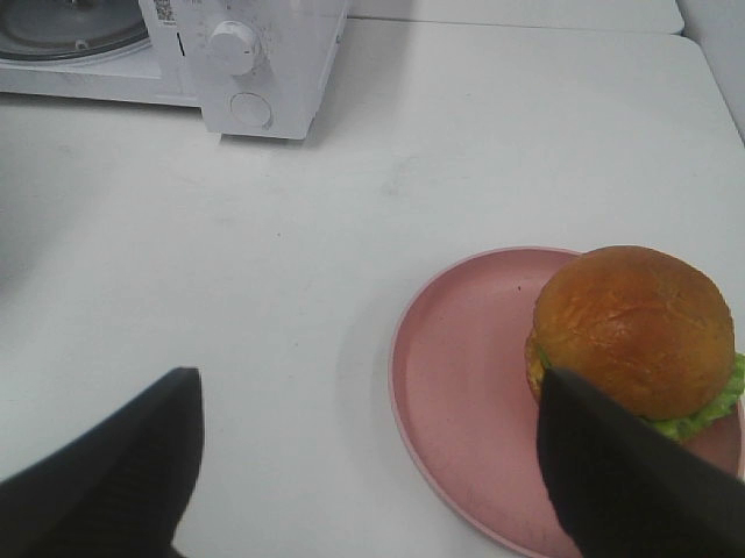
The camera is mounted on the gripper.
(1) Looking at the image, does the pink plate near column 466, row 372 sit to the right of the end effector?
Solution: Yes.
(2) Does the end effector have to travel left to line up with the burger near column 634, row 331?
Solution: No.
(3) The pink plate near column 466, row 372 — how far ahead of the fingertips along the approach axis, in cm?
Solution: Around 23.0 cm.
